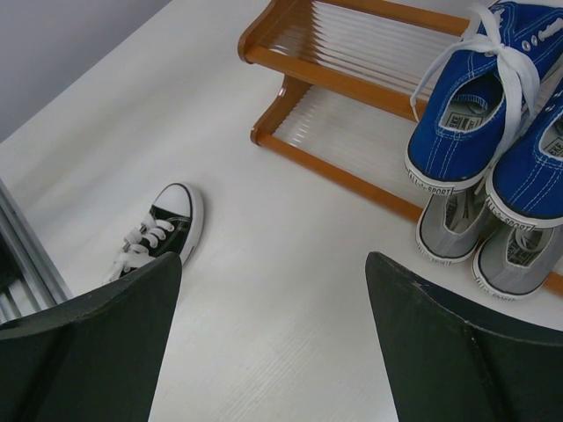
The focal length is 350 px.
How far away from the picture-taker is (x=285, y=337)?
0.433 m

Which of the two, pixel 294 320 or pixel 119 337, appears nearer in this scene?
pixel 119 337

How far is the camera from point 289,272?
1.532 feet

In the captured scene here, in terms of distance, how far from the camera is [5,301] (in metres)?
0.557

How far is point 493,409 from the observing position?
0.065m

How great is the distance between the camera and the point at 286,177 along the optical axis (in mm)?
533

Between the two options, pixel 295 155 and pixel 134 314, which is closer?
pixel 134 314

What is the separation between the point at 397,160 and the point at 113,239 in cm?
46.3

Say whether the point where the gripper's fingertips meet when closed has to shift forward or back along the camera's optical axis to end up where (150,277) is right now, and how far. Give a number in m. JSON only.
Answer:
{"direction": "back", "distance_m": 0.035}

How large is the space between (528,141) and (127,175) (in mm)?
583

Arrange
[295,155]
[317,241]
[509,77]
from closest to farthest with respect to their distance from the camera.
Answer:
[509,77], [317,241], [295,155]

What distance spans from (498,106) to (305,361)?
1.089 feet

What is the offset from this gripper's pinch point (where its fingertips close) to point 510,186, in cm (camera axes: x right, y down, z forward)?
(17.2, -4.0, 10.1)

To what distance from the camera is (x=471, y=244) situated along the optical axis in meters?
0.364

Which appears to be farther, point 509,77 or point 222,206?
point 222,206

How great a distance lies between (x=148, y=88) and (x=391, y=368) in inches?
28.78

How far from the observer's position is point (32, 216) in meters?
0.626

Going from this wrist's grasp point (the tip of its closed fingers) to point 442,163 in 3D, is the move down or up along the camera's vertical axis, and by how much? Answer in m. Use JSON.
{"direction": "up", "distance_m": 0.059}

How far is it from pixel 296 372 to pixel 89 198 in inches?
18.39

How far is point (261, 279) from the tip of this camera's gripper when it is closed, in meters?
0.331

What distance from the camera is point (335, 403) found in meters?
0.389

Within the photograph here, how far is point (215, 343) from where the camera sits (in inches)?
17.72

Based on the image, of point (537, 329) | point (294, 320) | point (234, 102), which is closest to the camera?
point (537, 329)

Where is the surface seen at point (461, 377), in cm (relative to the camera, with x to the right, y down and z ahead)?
(3.9, 3.5, 7.4)

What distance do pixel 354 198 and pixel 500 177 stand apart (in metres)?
0.241

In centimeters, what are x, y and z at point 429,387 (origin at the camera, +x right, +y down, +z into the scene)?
(3.9, 4.5, 8.9)

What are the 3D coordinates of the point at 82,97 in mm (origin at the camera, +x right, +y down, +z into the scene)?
(-434, -255, 743)
